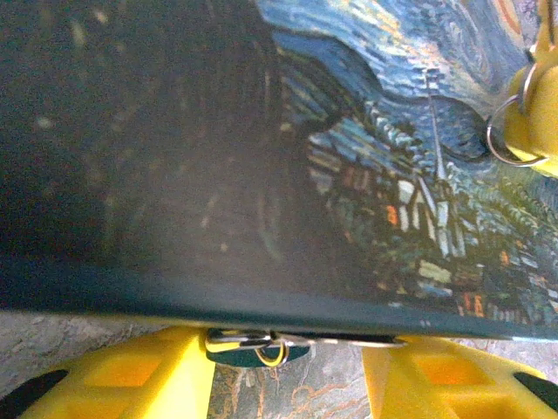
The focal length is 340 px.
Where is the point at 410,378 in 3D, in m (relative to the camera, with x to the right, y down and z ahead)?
(0.024, 0.030, 0.061)

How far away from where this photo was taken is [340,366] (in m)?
0.13

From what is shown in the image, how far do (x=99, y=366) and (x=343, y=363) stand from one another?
97mm

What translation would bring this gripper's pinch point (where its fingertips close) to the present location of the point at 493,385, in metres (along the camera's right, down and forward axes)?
(0.036, -0.004, -0.034)

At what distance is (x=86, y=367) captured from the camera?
0.214 ft

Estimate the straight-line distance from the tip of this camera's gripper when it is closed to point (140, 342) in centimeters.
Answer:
3.7

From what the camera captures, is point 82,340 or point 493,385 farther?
point 82,340

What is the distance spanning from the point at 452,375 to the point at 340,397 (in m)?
0.07

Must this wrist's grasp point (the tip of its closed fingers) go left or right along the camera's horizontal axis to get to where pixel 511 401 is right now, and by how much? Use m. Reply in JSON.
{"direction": "right", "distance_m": 0.036}

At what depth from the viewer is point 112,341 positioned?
0.09 meters

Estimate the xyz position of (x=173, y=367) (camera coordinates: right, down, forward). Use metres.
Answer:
(-0.020, 0.030, 0.065)

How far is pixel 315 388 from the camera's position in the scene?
0.12 meters

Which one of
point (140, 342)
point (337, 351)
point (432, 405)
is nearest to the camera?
point (432, 405)

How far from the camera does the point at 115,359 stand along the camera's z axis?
2.74 inches

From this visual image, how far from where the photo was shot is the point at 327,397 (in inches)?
4.95

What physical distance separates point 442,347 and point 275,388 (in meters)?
0.06

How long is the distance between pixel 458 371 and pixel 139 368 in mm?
67

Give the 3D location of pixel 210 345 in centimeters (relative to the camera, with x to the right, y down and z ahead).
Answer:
(-1.6, 3.3, 8.3)

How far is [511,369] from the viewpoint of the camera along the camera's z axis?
6.4cm

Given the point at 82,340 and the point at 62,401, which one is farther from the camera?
the point at 82,340

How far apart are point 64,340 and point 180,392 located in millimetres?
37

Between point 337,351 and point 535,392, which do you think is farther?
point 337,351

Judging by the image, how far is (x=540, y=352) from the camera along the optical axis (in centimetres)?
25.2

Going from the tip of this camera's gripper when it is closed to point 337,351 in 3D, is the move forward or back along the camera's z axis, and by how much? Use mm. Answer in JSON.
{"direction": "forward", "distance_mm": 41}

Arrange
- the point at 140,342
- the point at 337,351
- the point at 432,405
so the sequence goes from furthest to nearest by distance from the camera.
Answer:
the point at 337,351 → the point at 140,342 → the point at 432,405

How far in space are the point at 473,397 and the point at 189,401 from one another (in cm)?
5.4

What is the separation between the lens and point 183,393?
2.65 inches
